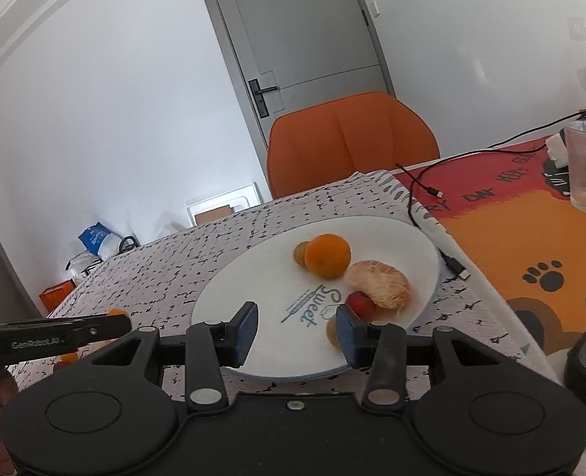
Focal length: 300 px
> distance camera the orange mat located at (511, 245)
Around 245mm.
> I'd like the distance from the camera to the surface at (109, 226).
Around 1901mm.
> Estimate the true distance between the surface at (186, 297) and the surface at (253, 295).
Around 113mm.
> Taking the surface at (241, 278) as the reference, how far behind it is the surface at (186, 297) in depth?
Around 51mm.
